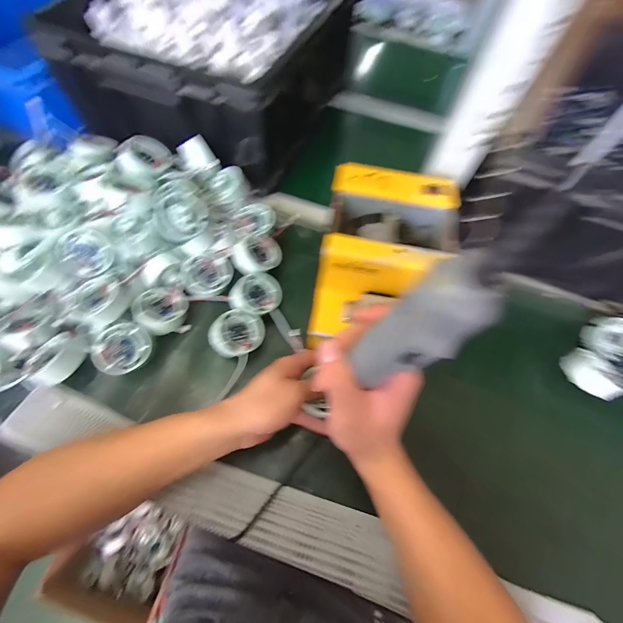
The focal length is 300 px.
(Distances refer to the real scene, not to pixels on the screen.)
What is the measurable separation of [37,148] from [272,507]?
600mm

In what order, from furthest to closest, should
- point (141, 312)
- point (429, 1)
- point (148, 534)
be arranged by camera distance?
1. point (429, 1)
2. point (148, 534)
3. point (141, 312)

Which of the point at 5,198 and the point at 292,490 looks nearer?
the point at 292,490

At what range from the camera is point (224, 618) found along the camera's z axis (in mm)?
384

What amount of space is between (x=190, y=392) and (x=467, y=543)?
30.4cm

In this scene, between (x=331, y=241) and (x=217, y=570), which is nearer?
(x=331, y=241)

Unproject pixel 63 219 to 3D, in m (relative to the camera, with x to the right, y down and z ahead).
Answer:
(-0.322, -0.119, 0.393)

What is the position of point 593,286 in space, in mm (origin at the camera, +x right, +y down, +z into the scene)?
(400, -35, 429)

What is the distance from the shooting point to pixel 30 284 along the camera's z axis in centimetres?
35.2

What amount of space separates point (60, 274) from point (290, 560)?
0.411m

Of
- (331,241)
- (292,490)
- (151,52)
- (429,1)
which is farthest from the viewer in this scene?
(429,1)

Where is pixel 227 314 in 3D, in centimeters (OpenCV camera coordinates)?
(-9.9, 0.4, 36.0)

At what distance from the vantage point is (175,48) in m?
0.422

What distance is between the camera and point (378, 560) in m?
0.295

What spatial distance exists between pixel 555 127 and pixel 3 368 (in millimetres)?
595

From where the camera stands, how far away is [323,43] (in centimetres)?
59.2

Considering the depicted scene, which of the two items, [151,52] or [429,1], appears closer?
[151,52]

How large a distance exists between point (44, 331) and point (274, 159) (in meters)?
0.387

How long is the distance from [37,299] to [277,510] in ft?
1.224

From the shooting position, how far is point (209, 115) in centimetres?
43.1

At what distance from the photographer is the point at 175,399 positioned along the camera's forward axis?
0.352 meters

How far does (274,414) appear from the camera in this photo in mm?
267

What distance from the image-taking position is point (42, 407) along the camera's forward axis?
1.102 ft
